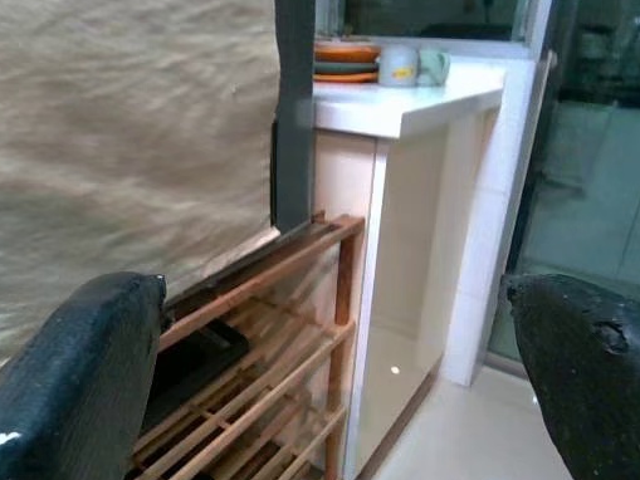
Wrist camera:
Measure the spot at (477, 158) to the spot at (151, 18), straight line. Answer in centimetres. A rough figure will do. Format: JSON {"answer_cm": 82}
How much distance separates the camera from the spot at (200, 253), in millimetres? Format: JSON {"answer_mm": 473}
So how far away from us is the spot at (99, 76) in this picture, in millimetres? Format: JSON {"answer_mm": 343}
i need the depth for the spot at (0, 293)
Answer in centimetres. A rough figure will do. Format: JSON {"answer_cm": 33}
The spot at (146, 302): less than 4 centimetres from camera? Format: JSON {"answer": false}
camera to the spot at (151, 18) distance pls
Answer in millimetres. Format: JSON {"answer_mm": 367}
